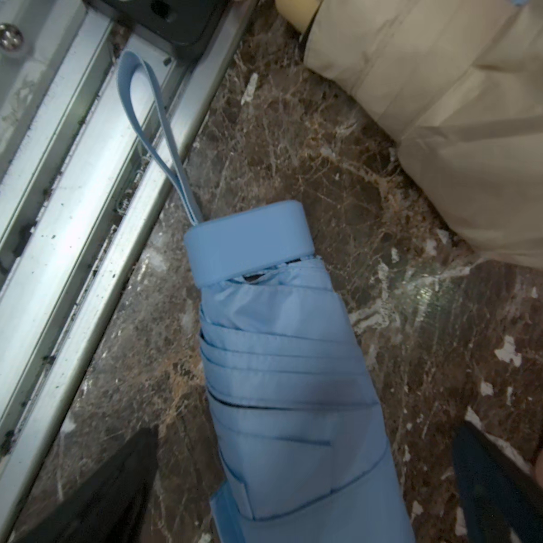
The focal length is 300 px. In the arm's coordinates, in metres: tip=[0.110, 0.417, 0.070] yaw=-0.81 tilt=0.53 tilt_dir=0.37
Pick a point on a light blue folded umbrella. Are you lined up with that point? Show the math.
Light blue folded umbrella: at (282, 357)
Going straight down, the gripper lands at: (290, 415)
Offset right in the image ≈ -0.002 m
Offset up in the image ≈ 0.020 m
Image right, in the arm's axes = (cos(yaw), sin(yaw)) = (cos(-0.81), sin(-0.81)) = (0.689, -0.724)
Image up, in the arm's axes = (-sin(yaw), cos(yaw)) = (0.724, 0.689)
Move = offset right · image right + offset up · image up = -0.002 · (0.689, -0.724) + 0.020 · (0.724, 0.689) = (0.013, 0.015) m
New position = tip + move = (0.110, 0.417) + (0.013, 0.015) = (0.123, 0.432) m
Length of the move = √(0.013² + 0.015²) = 0.01985 m
Lined up (within 0.02 m)? 0.01985 < 0.02, so yes
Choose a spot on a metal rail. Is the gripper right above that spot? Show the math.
Metal rail: at (0, 235)
Going straight down, the gripper lands at: (290, 415)
Offset right in the image ≈ -0.120 m
Offset up in the image ≈ 0.066 m
Image right, in the arm's axes = (cos(yaw), sin(yaw)) = (cos(-0.81), sin(-0.81)) = (0.689, -0.724)
Image up, in the arm's axes = (-sin(yaw), cos(yaw)) = (0.724, 0.689)
Move = offset right · image right + offset up · image up = -0.120 · (0.689, -0.724) + 0.066 · (0.724, 0.689) = (-0.035, 0.132) m
New position = tip + move = (0.110, 0.417) + (-0.035, 0.132) = (0.075, 0.549) m
Length of the move = √((-0.035)² + 0.132²) = 0.137 m
Lined up (within 0.02 m)? 0.137 ≥ 0.02, so no
